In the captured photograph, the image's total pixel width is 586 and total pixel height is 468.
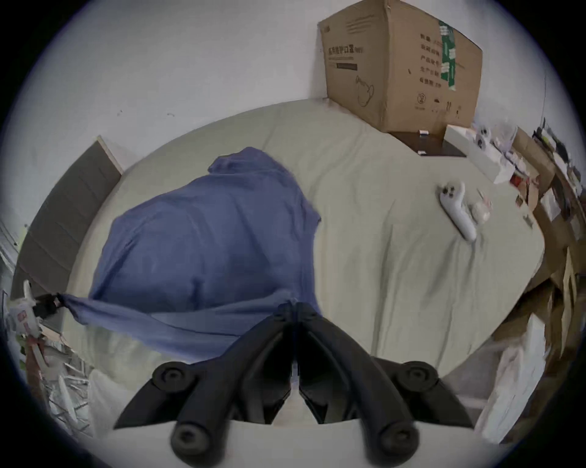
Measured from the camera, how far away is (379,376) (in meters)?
0.042

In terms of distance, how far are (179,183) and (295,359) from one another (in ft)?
1.780

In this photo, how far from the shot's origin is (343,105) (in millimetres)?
650

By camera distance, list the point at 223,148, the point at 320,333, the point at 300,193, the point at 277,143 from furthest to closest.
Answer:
the point at 223,148, the point at 277,143, the point at 300,193, the point at 320,333

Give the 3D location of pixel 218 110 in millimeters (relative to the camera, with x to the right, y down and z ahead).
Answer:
(-423, -709, 763)

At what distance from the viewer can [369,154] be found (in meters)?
0.377

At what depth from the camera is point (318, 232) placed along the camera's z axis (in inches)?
10.47

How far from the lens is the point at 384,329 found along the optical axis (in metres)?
0.172

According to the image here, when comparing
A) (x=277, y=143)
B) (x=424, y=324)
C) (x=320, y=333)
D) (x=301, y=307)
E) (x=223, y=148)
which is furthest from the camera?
(x=223, y=148)

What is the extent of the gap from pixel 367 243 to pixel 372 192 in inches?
4.56

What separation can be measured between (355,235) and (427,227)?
5.51 inches

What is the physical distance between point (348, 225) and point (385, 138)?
0.376 metres

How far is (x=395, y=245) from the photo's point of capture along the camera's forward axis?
0.234 m

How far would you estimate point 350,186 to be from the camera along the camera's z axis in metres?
0.317

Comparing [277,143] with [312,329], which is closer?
[312,329]

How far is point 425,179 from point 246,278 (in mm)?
422

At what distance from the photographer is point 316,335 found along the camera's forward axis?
7.1cm

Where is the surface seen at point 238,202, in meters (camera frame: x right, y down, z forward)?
(-0.103, -0.061, 0.315)

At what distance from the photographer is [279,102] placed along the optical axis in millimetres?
802

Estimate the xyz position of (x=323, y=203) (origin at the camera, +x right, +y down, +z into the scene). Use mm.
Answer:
(53, -54, 299)

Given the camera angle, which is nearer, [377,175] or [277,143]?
[377,175]

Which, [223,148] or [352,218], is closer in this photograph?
[352,218]

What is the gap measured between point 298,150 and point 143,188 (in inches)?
23.40
